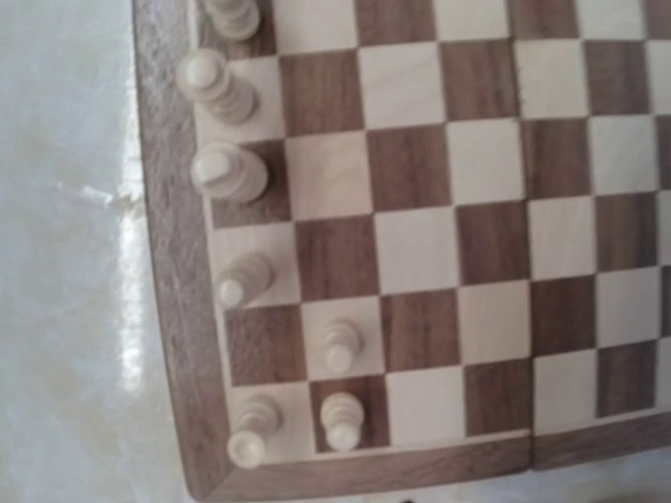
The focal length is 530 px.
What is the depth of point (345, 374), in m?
0.202
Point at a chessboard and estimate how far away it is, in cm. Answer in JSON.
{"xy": [464, 203], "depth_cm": 19.6}
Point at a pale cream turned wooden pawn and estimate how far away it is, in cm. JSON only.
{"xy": [206, 79], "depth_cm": 14.5}
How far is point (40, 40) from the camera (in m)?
0.213
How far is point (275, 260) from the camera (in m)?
0.198
